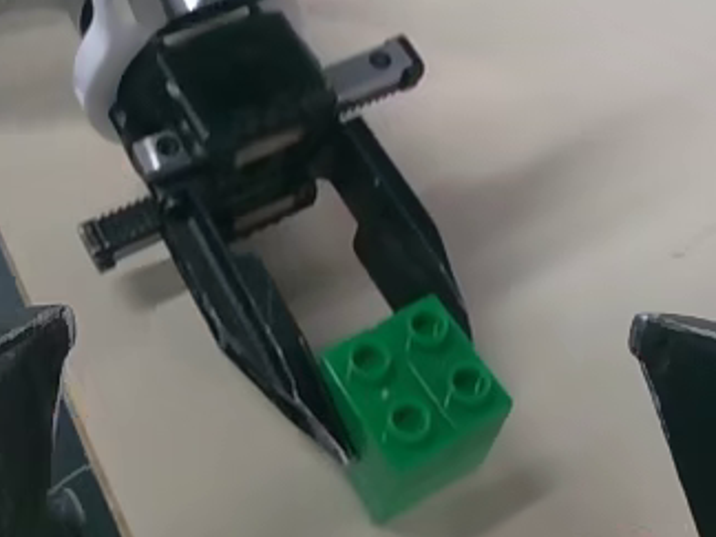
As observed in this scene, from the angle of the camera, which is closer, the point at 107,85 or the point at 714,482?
the point at 714,482

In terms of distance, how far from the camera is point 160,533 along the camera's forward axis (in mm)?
198

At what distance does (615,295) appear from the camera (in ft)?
0.806

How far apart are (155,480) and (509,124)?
153 millimetres

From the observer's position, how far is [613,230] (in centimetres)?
25.8

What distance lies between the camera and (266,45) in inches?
7.77

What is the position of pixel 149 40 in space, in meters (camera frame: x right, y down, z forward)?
(-0.046, -0.051, 0.189)

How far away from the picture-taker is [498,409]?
0.612ft

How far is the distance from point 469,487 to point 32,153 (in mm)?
161

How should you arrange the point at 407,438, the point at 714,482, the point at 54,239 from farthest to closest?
the point at 54,239 → the point at 407,438 → the point at 714,482

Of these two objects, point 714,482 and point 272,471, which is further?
point 272,471

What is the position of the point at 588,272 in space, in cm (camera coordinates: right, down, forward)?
(6.4, 0.1, 24.9)

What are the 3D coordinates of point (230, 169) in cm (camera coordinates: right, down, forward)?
(-2.9, -2.3, 19.7)

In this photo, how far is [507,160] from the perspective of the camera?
0.270 metres

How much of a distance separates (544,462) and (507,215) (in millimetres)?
75

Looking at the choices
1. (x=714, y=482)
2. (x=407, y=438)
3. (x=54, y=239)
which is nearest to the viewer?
(x=714, y=482)

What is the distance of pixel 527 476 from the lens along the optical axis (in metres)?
0.214

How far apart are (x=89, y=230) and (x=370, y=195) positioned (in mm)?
71

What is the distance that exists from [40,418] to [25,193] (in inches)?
7.09

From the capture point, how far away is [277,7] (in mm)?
205

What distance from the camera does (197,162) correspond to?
0.620 feet

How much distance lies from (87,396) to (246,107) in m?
0.084
